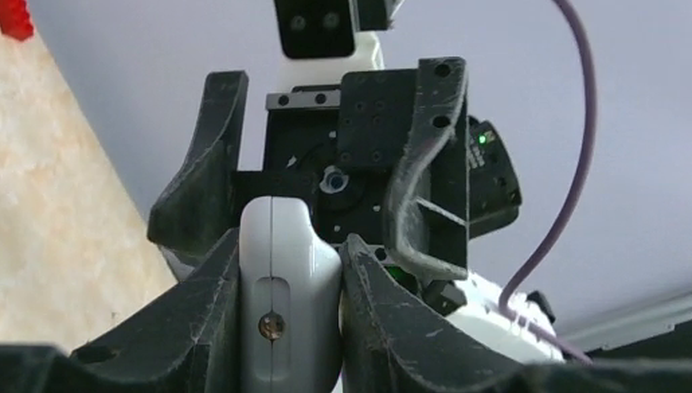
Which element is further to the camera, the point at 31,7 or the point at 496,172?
the point at 31,7

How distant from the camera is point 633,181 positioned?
0.807 m

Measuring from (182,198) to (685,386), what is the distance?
204mm

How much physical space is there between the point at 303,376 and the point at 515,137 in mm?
720

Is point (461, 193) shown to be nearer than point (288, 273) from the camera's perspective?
No

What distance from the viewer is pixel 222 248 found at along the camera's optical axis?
126 millimetres

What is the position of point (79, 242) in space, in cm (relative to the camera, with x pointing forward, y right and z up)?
(61.4, -29.3, -5.1)

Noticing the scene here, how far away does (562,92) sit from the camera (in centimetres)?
76.5

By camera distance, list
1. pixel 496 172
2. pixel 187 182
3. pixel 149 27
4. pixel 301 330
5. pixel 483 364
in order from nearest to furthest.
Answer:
pixel 483 364, pixel 301 330, pixel 187 182, pixel 496 172, pixel 149 27

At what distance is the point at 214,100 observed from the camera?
28.4cm

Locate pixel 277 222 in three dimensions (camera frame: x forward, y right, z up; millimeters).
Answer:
(115, -14, -5)

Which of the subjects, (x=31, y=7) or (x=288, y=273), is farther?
(x=31, y=7)

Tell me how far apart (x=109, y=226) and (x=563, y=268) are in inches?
24.27

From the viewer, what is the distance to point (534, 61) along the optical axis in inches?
29.60

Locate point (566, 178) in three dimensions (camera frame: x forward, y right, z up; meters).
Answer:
(0.802, 0.291, 0.025)

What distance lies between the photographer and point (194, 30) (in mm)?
732

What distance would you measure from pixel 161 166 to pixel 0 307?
0.349m

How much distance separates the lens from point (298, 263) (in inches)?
4.44

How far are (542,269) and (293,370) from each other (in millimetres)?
792

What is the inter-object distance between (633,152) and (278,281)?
2.581 ft

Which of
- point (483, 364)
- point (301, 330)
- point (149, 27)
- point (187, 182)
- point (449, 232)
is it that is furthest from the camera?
point (149, 27)

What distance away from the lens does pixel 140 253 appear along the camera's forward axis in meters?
0.729

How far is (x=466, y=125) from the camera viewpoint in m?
0.268
